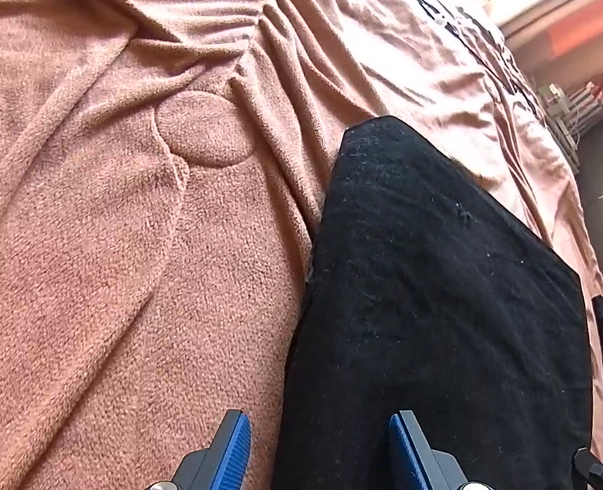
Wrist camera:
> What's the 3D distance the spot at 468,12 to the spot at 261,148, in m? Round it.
~0.85 m
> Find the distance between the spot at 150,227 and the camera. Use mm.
~134 mm
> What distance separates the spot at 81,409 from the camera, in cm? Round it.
~9 cm
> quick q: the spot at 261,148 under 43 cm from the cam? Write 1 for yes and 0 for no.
1
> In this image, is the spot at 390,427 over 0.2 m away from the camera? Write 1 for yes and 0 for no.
0
